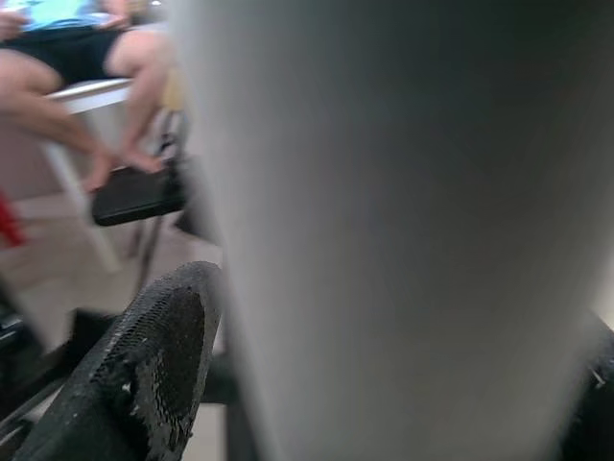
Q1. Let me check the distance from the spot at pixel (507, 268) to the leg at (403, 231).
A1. 0.014m

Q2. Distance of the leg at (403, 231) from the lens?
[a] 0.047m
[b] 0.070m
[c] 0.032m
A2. a

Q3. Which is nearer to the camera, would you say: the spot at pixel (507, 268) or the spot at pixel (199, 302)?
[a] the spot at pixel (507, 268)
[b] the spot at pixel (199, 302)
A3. a

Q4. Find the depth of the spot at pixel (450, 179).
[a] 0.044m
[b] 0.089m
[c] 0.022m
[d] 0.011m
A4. a

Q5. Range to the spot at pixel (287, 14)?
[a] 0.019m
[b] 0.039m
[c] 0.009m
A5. b

